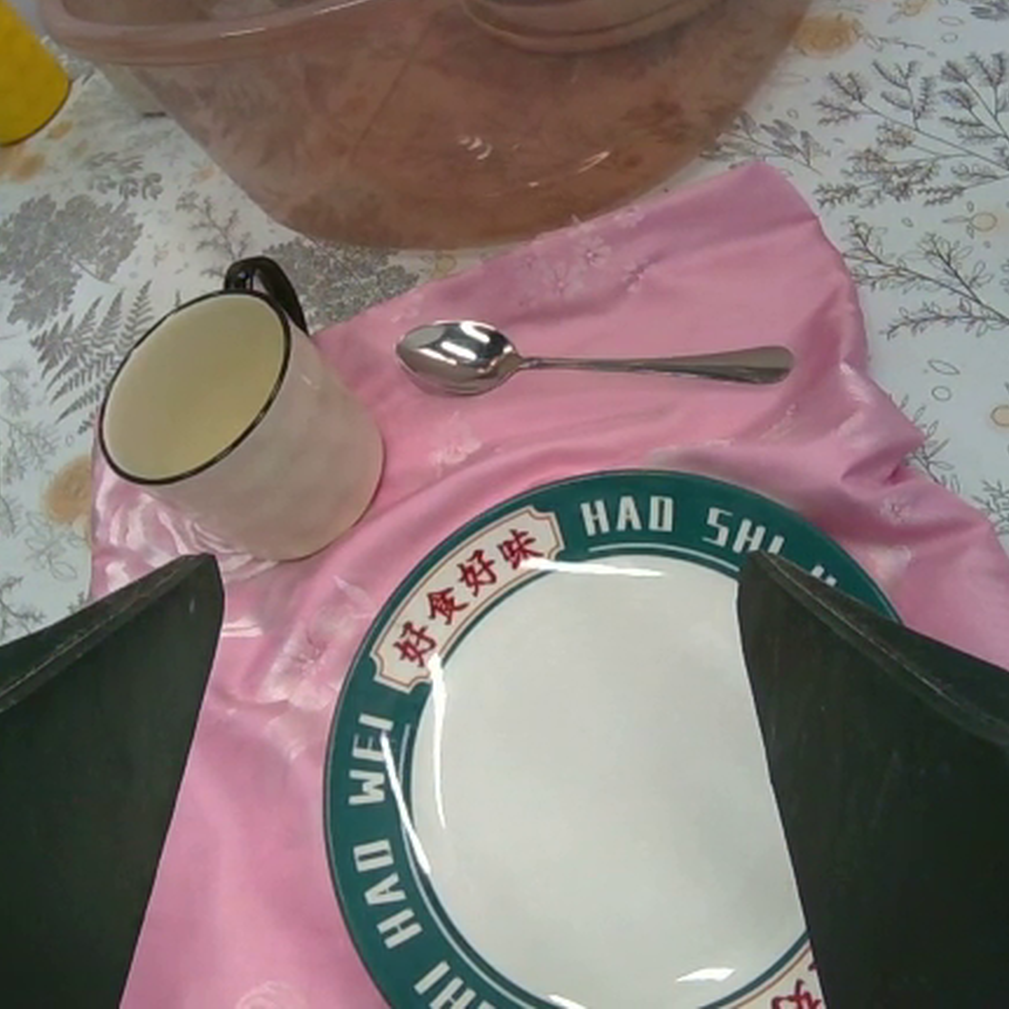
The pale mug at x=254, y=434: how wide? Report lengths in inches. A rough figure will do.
3in
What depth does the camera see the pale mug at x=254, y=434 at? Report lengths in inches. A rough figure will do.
13in
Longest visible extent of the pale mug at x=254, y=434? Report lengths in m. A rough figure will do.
0.11m
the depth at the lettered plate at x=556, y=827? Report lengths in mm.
299mm
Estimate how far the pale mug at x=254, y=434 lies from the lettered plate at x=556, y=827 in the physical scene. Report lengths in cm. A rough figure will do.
17cm
